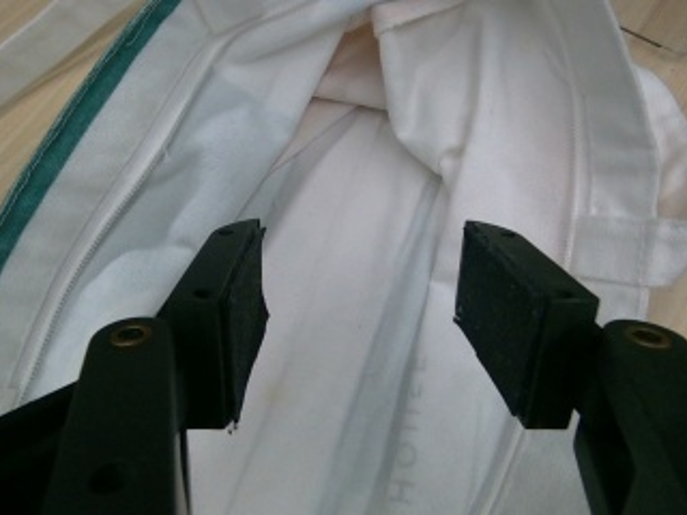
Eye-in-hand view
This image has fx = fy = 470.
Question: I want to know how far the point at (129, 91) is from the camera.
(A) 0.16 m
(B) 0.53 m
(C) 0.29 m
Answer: A

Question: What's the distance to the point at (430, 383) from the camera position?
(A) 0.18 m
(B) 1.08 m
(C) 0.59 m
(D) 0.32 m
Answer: A

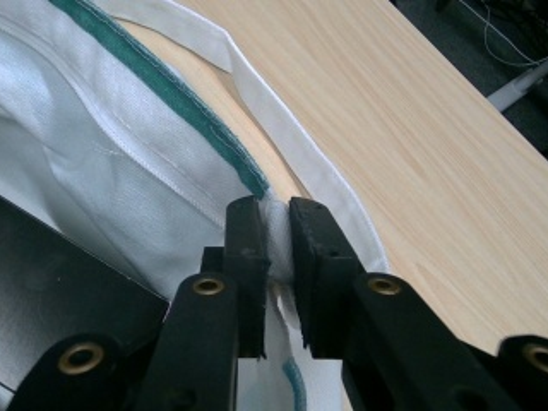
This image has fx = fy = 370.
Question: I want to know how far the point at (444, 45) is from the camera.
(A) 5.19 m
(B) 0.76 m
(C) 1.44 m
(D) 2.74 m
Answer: C

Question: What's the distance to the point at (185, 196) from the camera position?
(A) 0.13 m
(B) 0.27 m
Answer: A

